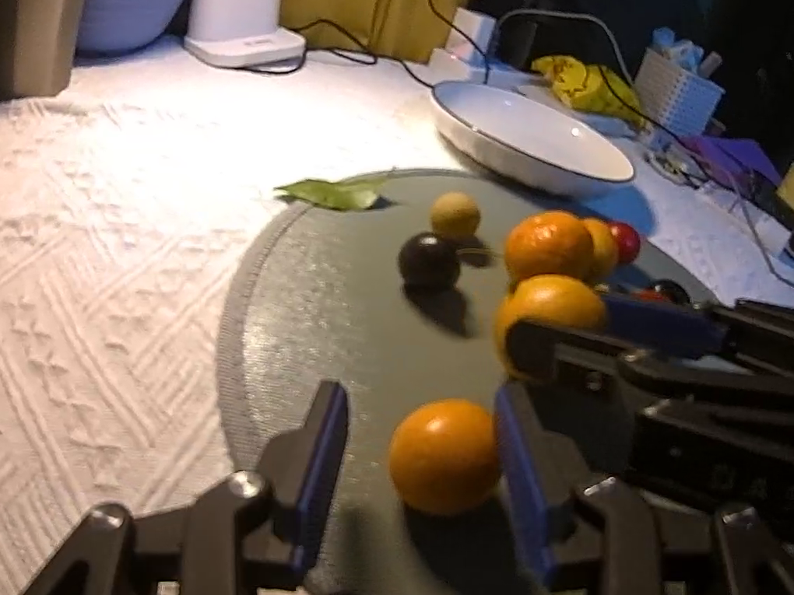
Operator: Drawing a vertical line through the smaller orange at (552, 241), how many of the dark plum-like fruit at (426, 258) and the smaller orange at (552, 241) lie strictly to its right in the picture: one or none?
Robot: none
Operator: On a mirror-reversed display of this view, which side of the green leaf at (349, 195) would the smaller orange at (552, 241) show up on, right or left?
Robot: left
